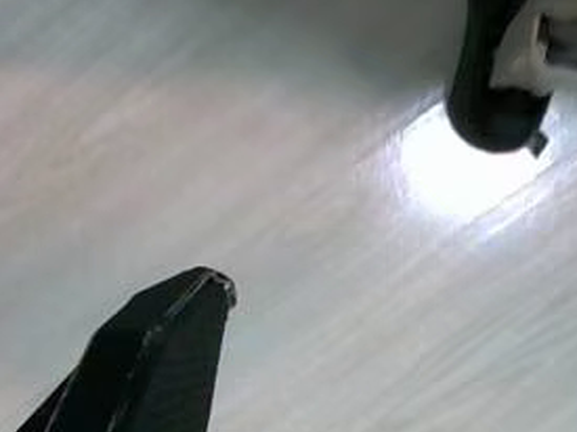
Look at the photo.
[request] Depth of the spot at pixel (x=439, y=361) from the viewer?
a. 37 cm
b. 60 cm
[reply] b.
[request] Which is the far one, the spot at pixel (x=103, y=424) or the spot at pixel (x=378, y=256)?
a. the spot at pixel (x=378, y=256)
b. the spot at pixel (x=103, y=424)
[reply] a.
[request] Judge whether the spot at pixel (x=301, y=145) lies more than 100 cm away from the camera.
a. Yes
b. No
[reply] b.
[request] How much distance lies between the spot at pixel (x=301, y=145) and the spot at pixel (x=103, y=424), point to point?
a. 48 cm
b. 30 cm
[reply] a.
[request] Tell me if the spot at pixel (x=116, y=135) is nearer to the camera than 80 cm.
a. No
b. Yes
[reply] b.
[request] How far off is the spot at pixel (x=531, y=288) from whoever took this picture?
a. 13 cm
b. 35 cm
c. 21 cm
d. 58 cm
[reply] d.
